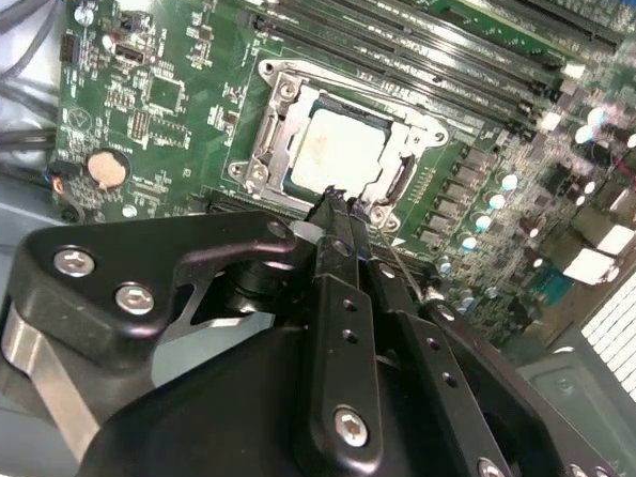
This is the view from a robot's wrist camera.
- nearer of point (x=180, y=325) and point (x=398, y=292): point (x=180, y=325)
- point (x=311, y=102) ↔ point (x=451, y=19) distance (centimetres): 7.2
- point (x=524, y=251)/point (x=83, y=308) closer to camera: point (x=83, y=308)
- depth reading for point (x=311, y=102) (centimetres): 20.7
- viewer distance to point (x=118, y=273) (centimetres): 7.1
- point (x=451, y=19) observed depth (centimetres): 18.7
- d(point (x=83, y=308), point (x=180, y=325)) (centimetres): 3.0
